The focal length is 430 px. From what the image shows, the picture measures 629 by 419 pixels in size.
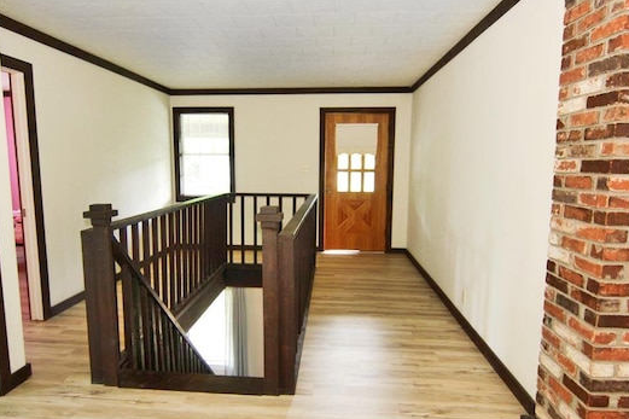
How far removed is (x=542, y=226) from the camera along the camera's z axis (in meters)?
2.24

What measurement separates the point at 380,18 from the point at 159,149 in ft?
12.7

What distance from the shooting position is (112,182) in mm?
4622

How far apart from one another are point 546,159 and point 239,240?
485cm

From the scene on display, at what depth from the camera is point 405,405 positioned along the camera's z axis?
236 centimetres

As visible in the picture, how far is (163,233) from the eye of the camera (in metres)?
3.29

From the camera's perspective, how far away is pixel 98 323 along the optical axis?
94.7 inches

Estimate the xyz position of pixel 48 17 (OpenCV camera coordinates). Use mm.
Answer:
(-1967, -1419, 3119)

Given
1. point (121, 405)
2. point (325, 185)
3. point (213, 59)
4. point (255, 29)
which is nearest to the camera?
point (121, 405)

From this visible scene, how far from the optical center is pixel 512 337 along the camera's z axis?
2.60 metres

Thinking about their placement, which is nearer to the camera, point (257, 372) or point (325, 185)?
point (257, 372)

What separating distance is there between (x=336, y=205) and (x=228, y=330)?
2361mm

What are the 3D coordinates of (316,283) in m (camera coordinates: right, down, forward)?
(0.02, 0.83, 4.81)

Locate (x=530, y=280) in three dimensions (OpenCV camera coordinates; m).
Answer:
(1.15, 0.38, 2.38)

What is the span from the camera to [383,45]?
3997 mm

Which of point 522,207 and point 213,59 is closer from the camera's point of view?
point 522,207

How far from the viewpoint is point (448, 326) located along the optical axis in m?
3.57

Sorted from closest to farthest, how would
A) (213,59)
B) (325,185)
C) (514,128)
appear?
(514,128)
(213,59)
(325,185)

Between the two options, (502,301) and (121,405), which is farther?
(502,301)

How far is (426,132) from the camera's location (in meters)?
5.21

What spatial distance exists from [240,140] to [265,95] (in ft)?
2.42

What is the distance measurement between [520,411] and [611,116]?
1.56 metres

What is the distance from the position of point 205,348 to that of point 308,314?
7.00 ft
